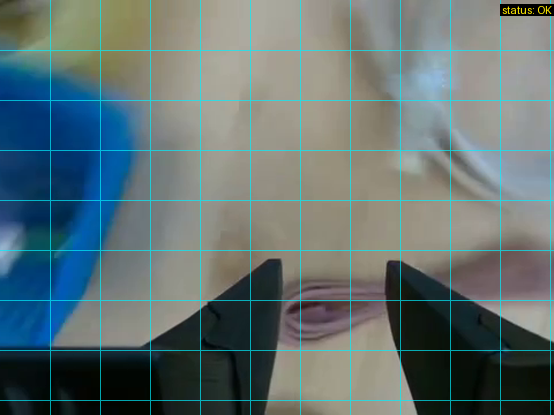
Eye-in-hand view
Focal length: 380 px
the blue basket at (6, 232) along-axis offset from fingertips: 0.067m
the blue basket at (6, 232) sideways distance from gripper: left 0.151m
